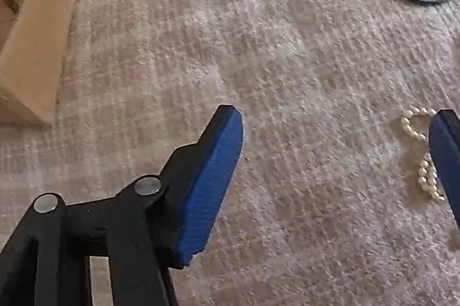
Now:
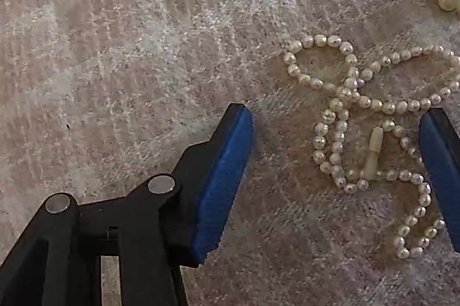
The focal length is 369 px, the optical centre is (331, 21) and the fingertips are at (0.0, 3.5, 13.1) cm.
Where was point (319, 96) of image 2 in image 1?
[420, 145]
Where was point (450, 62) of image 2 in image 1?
out of view
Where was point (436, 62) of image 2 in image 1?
out of view
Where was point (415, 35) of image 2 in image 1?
out of view
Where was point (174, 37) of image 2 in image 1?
[328, 103]
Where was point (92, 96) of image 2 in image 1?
[266, 138]
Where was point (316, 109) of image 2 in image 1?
[419, 152]
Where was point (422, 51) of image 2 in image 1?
out of view
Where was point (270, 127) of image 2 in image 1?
[393, 162]
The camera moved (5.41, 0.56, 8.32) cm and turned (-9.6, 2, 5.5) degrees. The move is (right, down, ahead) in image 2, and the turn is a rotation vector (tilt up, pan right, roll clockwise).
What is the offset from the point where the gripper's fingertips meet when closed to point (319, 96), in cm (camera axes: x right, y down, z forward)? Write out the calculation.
Match in image 1: (420, 145)
Lens distortion: too large to triangulate
Depth: about 12.7 cm
Right of the camera = (x - centre x) * depth / focal length = (319 - 331) * 12.7 / 369 = -0.4 cm
Down from the camera = (y - centre y) * depth / focal length = (96 - 21) * 12.7 / 369 = 2.6 cm
From the fingertips = (right, down, depth) - fingertips = (-0.4, 2.6, 12.7) - (0.0, 3.5, 13.1) = (-0.4, -0.9, -0.4) cm
If I closed now, would that point be between the fingertips? yes
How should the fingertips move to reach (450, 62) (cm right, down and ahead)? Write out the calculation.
Match in image 1: out of view, so can't triangulate
Depth: about 13.4 cm
Right of the camera: about 4.5 cm
Down from the camera: about 1.6 cm
From the fingertips = (right, down, depth) - fingertips = (4.5, 1.6, 13.4) - (0.0, 3.5, 13.1) = (4.5, -1.9, 0.3) cm
If I closed now, would that point be between the fingertips? maybe
